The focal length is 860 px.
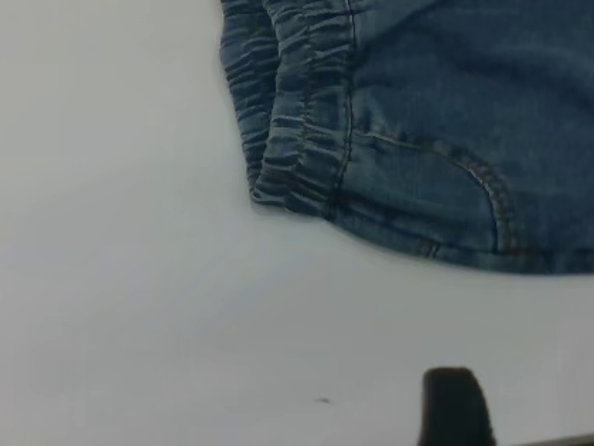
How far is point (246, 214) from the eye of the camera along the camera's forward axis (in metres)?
0.473

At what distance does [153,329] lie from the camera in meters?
0.440

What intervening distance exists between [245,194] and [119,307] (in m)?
0.091

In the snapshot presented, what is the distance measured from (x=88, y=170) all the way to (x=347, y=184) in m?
0.152

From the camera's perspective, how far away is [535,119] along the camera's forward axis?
0.466 m

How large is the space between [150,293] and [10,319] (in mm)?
72

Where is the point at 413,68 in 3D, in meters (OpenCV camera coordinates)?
(0.065, -0.086, 0.480)

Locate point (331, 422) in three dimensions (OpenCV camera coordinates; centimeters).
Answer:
(1.6, 9.3, 40.1)

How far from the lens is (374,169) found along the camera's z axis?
457 millimetres

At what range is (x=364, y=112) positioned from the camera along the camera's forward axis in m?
0.468

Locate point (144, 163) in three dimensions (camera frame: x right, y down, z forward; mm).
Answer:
(-86, -34, 500)

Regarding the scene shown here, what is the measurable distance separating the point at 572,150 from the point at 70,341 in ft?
0.912

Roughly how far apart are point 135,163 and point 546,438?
10.58 inches

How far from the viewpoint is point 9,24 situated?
1.877 ft

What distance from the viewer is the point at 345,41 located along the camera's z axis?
48.3cm

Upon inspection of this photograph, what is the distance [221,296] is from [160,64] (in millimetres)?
172

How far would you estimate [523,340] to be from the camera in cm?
41.3

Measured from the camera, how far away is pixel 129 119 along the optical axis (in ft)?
1.705
